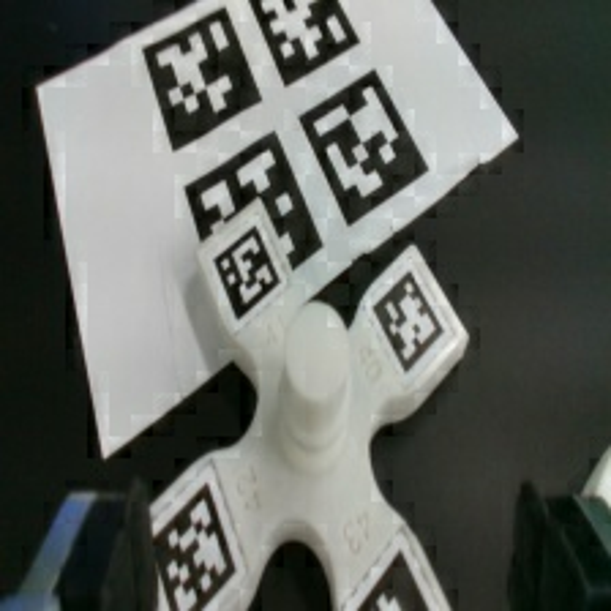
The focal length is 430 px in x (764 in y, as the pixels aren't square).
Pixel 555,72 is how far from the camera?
24.3 centimetres
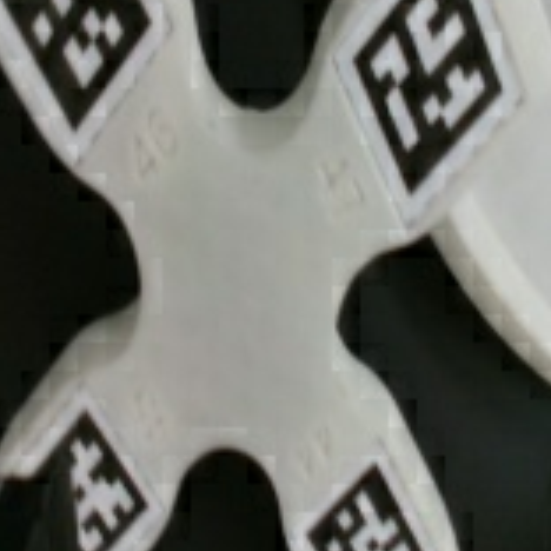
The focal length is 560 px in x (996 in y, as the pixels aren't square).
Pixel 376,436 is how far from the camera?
12.6 centimetres
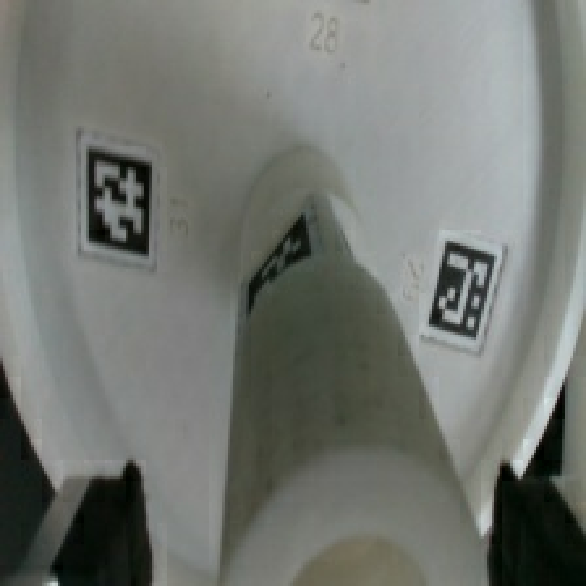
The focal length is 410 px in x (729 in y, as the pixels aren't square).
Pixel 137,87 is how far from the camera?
13.5 centimetres
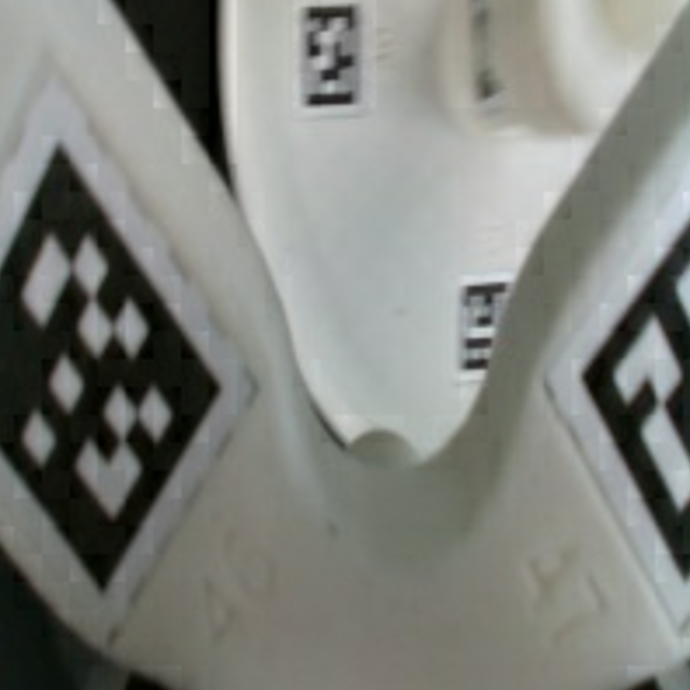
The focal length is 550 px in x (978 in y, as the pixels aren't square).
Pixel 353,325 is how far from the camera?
22.2 centimetres
